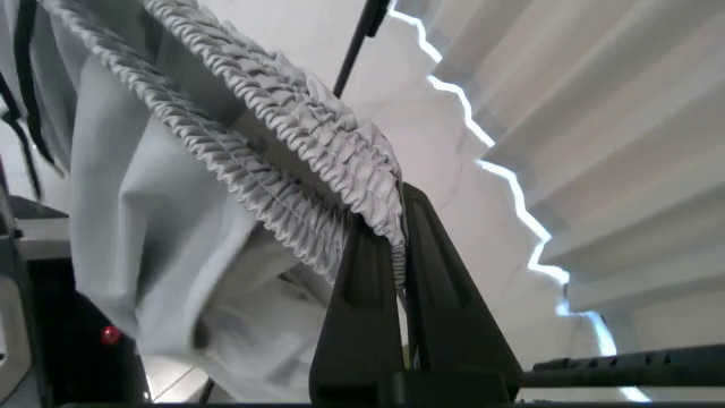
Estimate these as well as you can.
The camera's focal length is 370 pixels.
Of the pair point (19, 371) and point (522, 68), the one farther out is point (522, 68).
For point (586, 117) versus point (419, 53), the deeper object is point (419, 53).
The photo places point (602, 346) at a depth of 117.8 centimeters.
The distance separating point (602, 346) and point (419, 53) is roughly 129.3 centimeters.
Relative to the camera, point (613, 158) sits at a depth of 103.8 centimeters.
